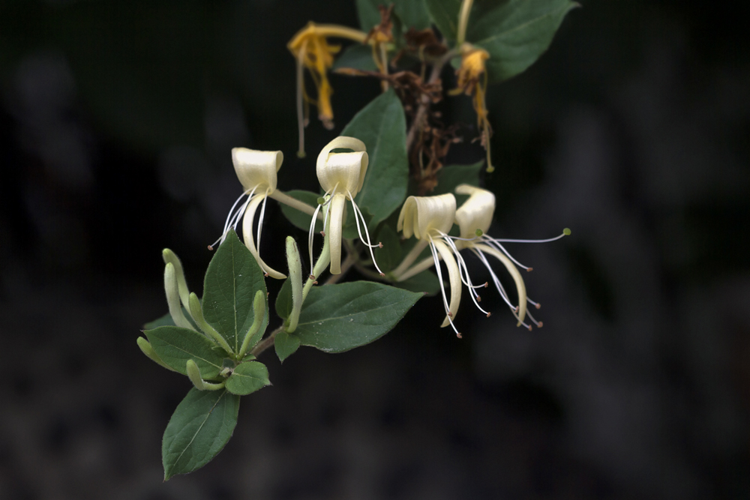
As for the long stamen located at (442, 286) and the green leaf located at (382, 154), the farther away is the green leaf.
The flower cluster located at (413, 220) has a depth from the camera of 0.15 metres.
